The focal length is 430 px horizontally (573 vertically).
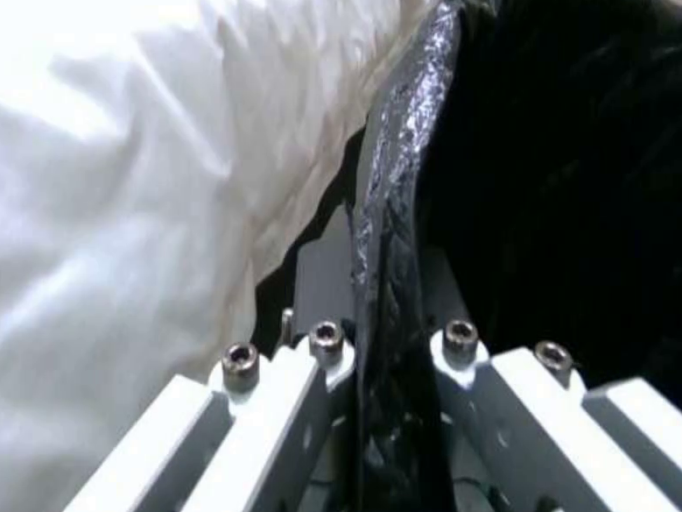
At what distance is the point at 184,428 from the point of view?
7.3cm

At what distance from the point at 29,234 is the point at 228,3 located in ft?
0.69

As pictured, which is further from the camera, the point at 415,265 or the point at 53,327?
the point at 53,327

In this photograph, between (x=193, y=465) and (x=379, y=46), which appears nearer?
(x=193, y=465)

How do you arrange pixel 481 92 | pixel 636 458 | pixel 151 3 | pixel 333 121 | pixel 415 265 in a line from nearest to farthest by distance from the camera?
pixel 636 458 → pixel 415 265 → pixel 481 92 → pixel 151 3 → pixel 333 121

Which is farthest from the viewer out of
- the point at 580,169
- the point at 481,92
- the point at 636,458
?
the point at 580,169

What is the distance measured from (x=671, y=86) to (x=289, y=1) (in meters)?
0.35

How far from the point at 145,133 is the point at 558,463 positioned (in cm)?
25.1

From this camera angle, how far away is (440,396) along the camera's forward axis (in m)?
0.09

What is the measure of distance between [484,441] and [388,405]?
0.02m

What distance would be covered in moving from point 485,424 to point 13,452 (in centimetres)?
19.6

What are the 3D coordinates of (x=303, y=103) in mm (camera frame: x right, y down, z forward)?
(-40, -119, 436)

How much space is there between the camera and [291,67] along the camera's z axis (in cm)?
41.7

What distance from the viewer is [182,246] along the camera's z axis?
270 millimetres

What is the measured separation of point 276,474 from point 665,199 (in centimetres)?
19.6

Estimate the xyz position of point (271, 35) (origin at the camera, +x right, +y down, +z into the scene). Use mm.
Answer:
(-64, -152, 383)

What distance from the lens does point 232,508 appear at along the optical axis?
0.06 m

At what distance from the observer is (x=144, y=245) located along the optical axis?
24.5cm

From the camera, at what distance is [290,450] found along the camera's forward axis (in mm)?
74

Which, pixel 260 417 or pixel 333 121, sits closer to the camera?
pixel 260 417

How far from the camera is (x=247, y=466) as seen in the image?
0.218 ft

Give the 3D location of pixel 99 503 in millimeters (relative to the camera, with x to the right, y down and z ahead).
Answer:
(-36, 27, 62)

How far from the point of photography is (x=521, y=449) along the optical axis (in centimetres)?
7.4
